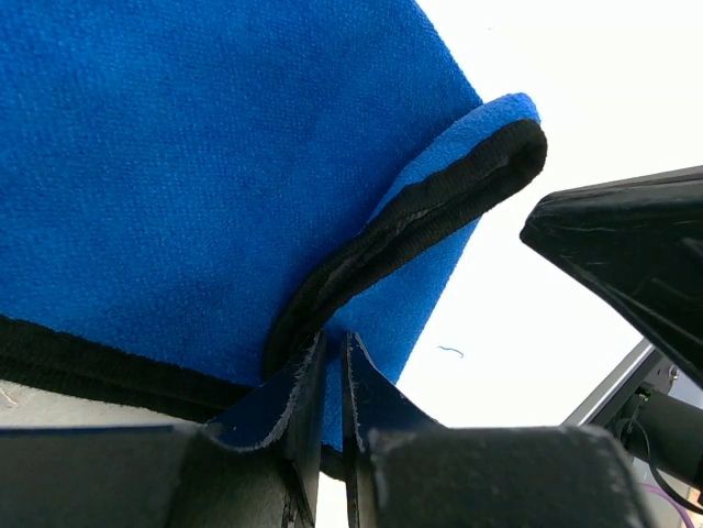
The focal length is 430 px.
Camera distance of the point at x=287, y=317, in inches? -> ~5.1 inches.
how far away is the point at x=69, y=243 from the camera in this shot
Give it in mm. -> ~96 millimetres.
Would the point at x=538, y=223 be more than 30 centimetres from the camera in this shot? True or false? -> False.
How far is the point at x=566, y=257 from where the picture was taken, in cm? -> ~10.9 centimetres.
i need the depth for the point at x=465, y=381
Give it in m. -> ~0.224 metres.
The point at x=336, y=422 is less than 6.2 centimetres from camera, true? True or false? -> False.
